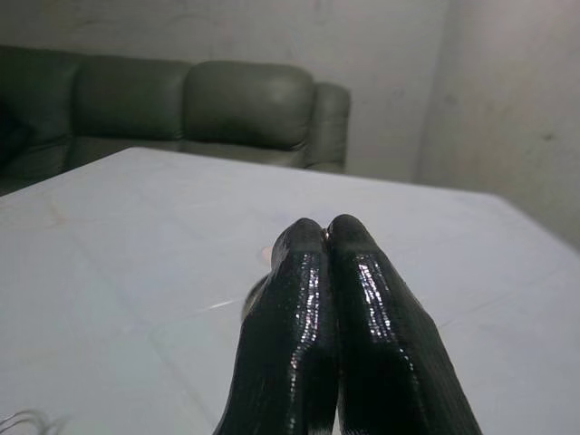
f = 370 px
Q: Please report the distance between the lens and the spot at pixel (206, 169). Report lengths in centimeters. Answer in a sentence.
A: From where the picture was taken, the spot at pixel (206, 169) is about 83.8 cm away.
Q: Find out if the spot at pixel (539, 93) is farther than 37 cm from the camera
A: Yes.
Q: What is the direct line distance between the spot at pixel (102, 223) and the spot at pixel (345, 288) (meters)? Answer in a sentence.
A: In the real scene, the spot at pixel (102, 223) and the spot at pixel (345, 288) are separated by 0.444 m, point to point.
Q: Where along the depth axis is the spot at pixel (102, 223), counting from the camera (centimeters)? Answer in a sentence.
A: The spot at pixel (102, 223) lies at roughly 44.5 cm from the camera.
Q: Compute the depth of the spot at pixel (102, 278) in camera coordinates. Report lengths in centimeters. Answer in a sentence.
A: The spot at pixel (102, 278) appears at a camera distance of 33.7 cm.
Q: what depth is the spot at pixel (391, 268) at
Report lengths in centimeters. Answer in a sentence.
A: The camera sees the spot at pixel (391, 268) at a depth of 7.3 cm.
